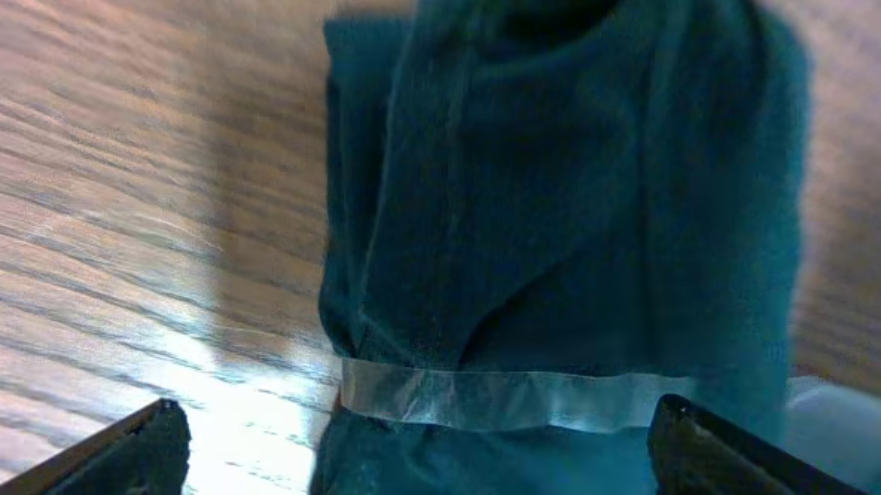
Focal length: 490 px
In the pointing direction, the distance still to close between the jaws and the garment @ (569, 207) is 3.8 cm.
The lateral offset of the garment @ (569, 207) from the gripper fingertips is 3.9 cm to the right.
From the wrist cam's viewpoint, getting the tool on the garment @ (569, 207) means going up.
